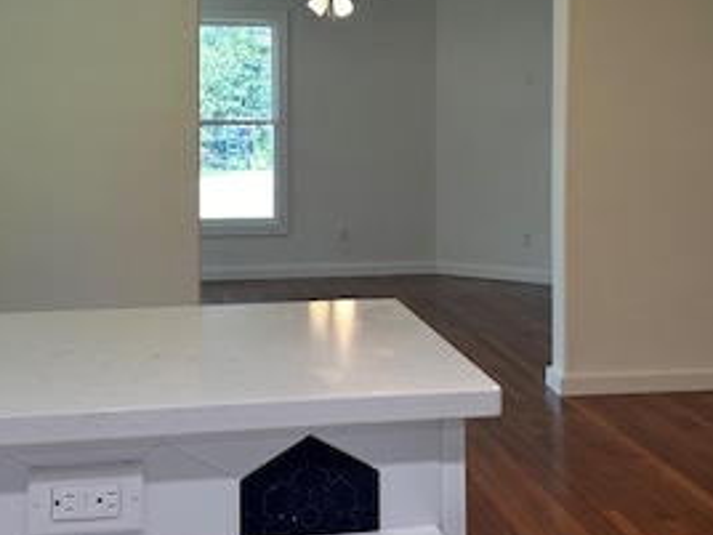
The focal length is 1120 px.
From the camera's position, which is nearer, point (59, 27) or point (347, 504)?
point (347, 504)

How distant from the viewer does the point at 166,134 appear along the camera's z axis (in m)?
4.94

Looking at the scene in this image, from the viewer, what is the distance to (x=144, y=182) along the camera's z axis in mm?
4955

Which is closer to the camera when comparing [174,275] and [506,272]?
[174,275]

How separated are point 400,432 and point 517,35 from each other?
7731mm

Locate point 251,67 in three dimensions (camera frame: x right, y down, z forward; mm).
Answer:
(-840, -1609, 8950)

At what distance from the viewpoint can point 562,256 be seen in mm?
5264

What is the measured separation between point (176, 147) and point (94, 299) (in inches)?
29.7

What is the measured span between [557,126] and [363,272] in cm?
424

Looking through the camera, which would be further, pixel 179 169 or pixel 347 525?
pixel 179 169

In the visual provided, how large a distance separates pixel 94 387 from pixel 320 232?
26.2ft

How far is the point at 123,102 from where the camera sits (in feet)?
16.0

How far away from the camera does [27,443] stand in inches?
45.4

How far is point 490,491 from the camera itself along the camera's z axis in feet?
13.3

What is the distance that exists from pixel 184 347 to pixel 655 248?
13.8ft

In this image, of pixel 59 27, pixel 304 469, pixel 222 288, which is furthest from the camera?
pixel 222 288

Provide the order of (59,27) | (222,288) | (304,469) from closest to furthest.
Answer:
(304,469) < (59,27) < (222,288)

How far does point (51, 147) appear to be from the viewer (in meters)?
4.88

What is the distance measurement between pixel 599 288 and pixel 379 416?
14.0 ft

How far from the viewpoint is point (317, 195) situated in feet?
30.1

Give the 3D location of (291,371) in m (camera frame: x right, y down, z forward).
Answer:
(-0.07, 0.12, 1.31)

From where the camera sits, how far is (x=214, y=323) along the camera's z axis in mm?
1621

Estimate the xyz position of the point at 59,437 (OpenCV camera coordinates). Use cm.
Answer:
(-29, 17, 115)
